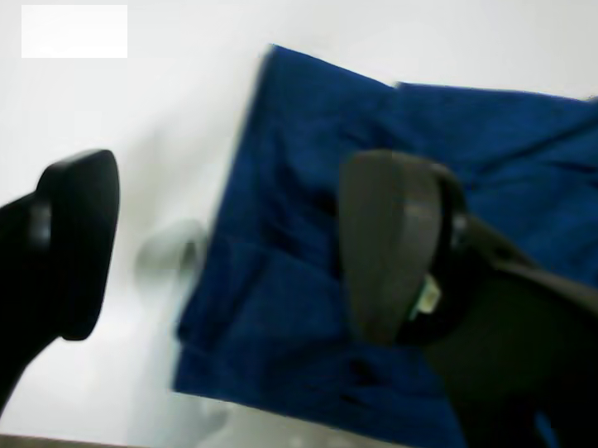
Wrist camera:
[request] What's the camera's distance to the surface at (197, 446)? Answer in centimetres. Roughly is fine. Reply in plain English.
[reply] From the viewpoint of this photo, the surface at (197, 446) is 20 cm away.
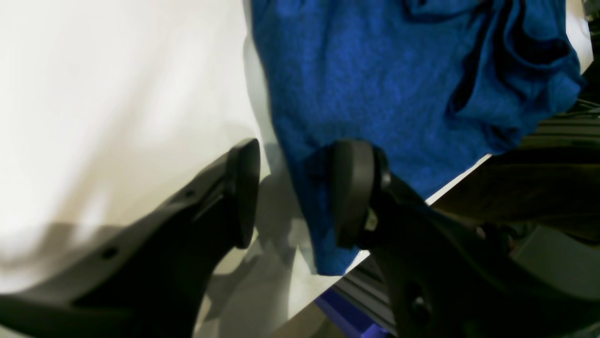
[request] What's the camera's distance to the surface at (26, 218)? Answer in centimetres. Roughly is fine. Reply in plain English.
[reply] From the viewpoint of this photo, the surface at (26, 218) is 8 cm away.
